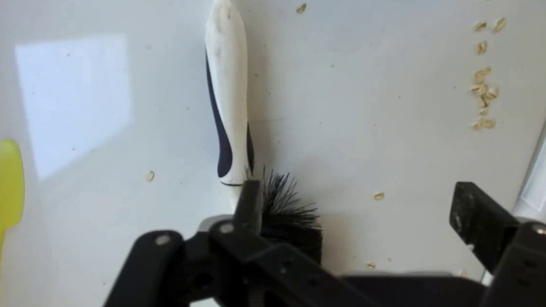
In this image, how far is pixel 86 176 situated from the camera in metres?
0.278

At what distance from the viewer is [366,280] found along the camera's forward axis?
93 mm

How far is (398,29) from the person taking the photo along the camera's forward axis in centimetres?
23.4

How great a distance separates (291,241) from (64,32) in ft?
0.706

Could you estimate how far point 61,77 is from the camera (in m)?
0.254

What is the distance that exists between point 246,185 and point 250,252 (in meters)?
0.053

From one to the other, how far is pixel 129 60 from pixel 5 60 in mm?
85

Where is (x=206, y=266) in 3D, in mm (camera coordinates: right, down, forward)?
(-21, 36, 114)

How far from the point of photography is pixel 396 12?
9.08 inches

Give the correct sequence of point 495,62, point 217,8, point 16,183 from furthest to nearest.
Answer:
point 16,183, point 495,62, point 217,8

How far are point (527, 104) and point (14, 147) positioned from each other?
37.9 cm

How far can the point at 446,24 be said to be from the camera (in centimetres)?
23.3

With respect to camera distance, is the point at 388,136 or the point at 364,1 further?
the point at 388,136

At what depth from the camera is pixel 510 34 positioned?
0.775ft

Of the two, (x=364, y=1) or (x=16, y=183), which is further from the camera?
(x=16, y=183)

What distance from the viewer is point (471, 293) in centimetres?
8.7

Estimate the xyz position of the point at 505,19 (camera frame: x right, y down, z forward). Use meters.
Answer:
(0.156, -0.090, 0.233)

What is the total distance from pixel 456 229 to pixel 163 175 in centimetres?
20.4

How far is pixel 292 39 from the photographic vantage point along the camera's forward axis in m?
0.238

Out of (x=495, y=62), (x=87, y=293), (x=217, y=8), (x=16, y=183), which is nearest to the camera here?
(x=217, y=8)

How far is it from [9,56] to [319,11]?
212 millimetres

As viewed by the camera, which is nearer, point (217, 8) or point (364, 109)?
point (217, 8)

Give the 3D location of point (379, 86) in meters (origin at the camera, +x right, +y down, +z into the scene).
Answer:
(0.074, -0.047, 0.246)
